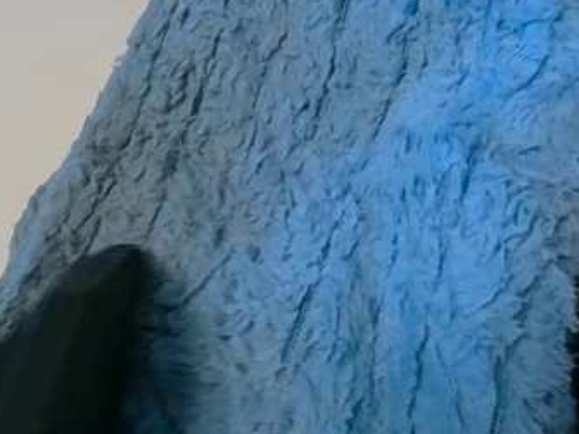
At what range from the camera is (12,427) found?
7.4 centimetres

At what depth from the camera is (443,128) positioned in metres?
0.11

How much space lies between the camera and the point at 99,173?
127 mm

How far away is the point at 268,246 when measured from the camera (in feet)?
0.37

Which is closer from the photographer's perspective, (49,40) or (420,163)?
(420,163)

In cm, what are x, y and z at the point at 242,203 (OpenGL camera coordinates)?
(-0.8, 0.2, -11.8)

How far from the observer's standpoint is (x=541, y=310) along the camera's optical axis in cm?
9.5

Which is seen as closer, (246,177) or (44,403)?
(44,403)

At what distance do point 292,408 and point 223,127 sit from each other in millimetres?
52

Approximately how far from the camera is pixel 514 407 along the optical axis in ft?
0.29

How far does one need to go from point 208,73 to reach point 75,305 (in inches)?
2.12

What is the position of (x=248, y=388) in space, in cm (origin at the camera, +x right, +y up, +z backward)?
(-0.6, -2.6, -10.5)

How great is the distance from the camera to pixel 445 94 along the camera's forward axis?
0.11 m

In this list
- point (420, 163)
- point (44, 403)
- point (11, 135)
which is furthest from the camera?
point (11, 135)

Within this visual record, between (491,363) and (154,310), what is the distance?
54 millimetres

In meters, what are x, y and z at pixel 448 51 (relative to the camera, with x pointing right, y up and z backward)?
(0.027, 0.028, -0.116)

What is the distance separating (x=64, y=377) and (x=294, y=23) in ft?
0.25

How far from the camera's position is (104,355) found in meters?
0.10

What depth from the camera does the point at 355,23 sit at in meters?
0.12

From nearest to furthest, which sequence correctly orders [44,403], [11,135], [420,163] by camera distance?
[44,403], [420,163], [11,135]

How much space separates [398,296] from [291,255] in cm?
1.9

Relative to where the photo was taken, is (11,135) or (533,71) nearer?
(533,71)

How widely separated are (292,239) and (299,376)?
0.074 ft
